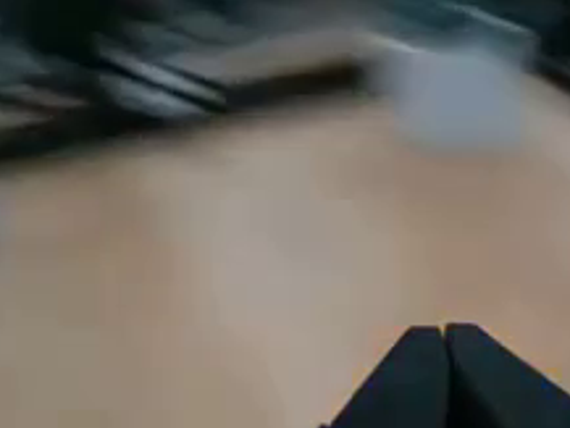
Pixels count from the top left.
Query: What's the 3D distance the surface at (539,208) to the surface at (111,290)?
a. 0.560 m
b. 0.117 m
c. 0.256 m
Result: c. 0.256 m
Query: How far away does the surface at (130,221) sit from the point where this was shot?
a. 0.199 m
b. 0.335 m
c. 0.564 m
Result: c. 0.564 m
Query: how far away is the surface at (111,290) from the camera in this shot
a. 0.300 m
b. 0.490 m
Result: b. 0.490 m
Query: Along the viewing direction, how far away is the surface at (539,208)?
a. 0.133 m
b. 0.505 m
c. 0.984 m
d. 0.259 m
Result: b. 0.505 m
Query: In three-dimensional space, how far apart are the surface at (521,150) and the surface at (130,221)?
a. 0.125 m
b. 0.268 m
Result: b. 0.268 m
Query: closest to cam between the surface at (348,376) and the surface at (521,150)?
a. the surface at (521,150)
b. the surface at (348,376)
Result: b. the surface at (348,376)
